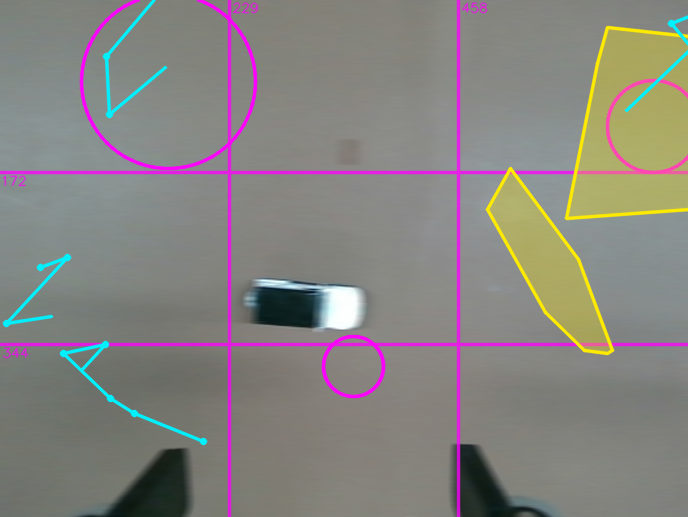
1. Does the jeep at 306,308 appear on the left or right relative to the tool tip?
left
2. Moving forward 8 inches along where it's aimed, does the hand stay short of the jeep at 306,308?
Yes.
